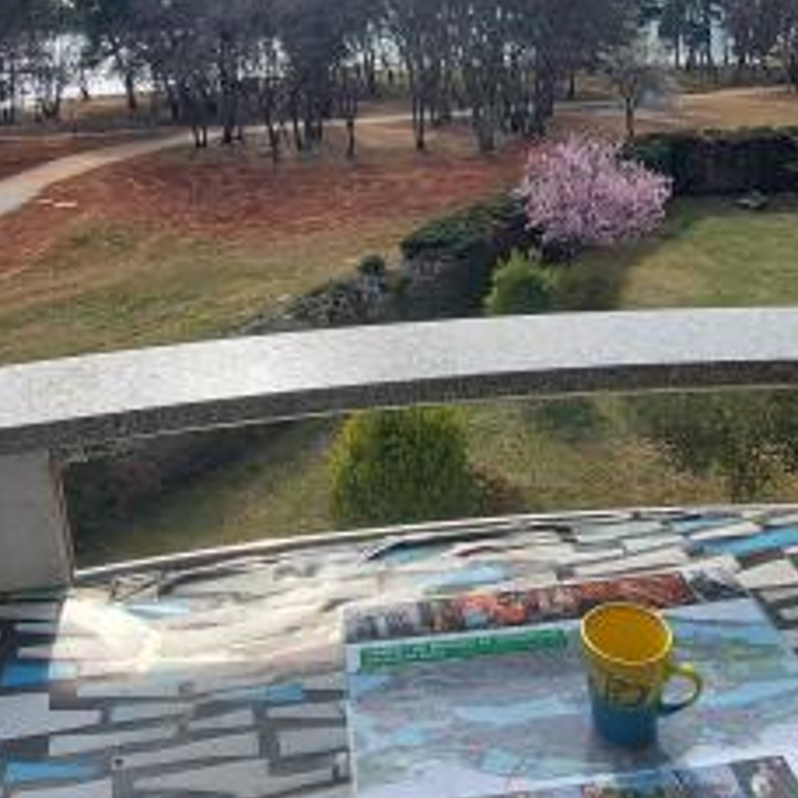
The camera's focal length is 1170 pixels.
More than 50 centimetres between the camera and the travel brochure? Yes or no?
Answer: yes
Which has the lower depth value, the spot at pixel (x=36, y=568) or the mosaic tile tabletop?
Answer: the mosaic tile tabletop
Judge whether the yellow mug lies more than 200 centimetres away from the camera. Yes or no?
Answer: no
Range to the spot at pixel (x=575, y=729) (centimetres)? A rough figure will do. Write numbers in words.
Answer: ninety-two centimetres
Camera distance of the spot at pixel (x=243, y=785) (centimetres)? A rough figure will do. Write numbers in words.
Answer: eighty-nine centimetres
